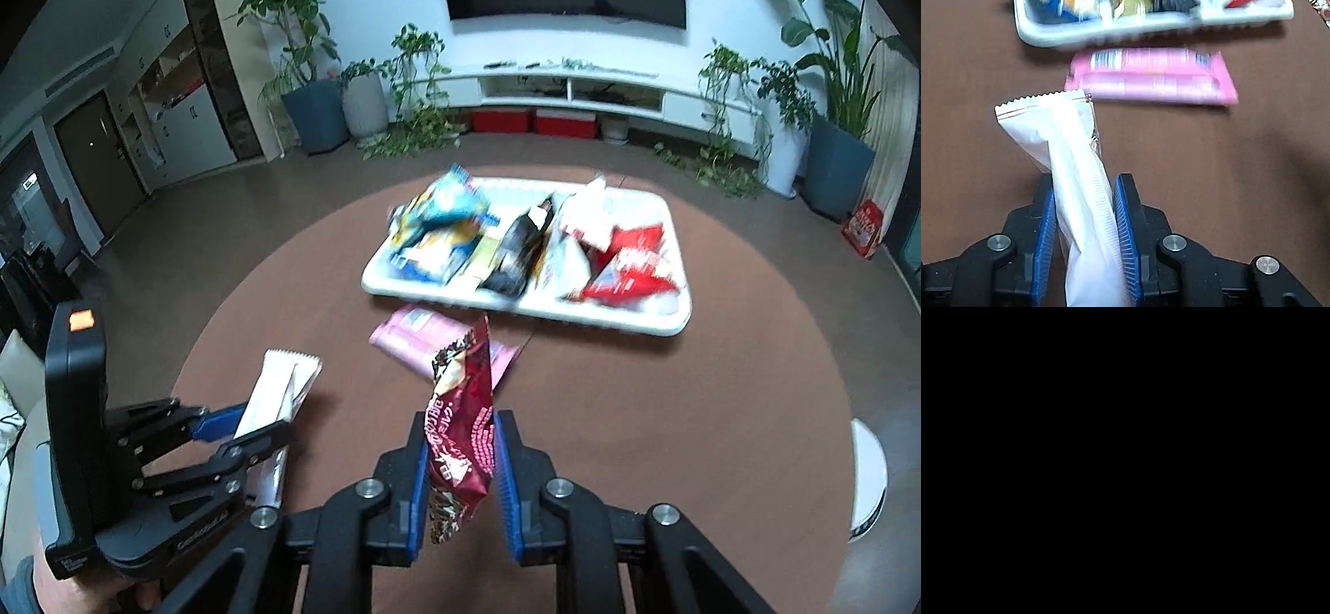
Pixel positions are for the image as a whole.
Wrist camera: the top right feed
Q: Depth reading at the white snack packet seen at (1074, 179)?
A: Around 11.9 cm
Q: Could you tell me how long the pink packet seen at (1153, 78) is in the real world?
A: Around 13.0 cm
Q: How far away does the pink packet seen at (1153, 78) sit from the point where this was shot?
A: Around 23.0 cm
